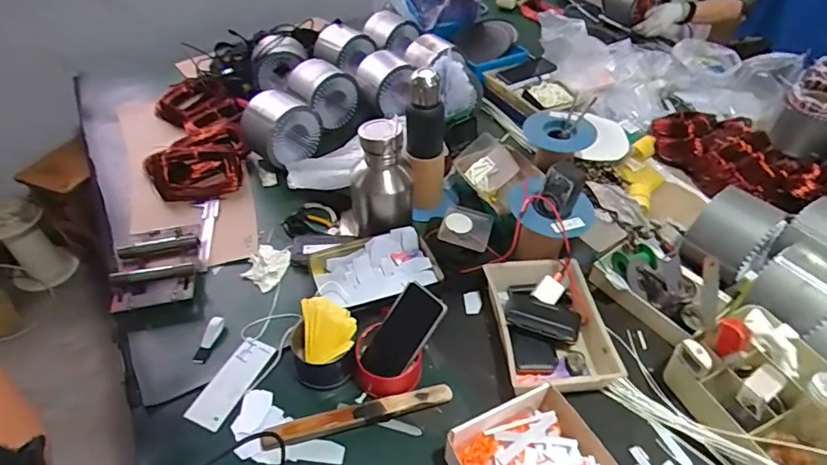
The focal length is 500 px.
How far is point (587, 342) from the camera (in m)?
0.802
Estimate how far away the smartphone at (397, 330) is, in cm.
76.7
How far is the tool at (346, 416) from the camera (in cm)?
73.5
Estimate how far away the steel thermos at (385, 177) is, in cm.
93.3
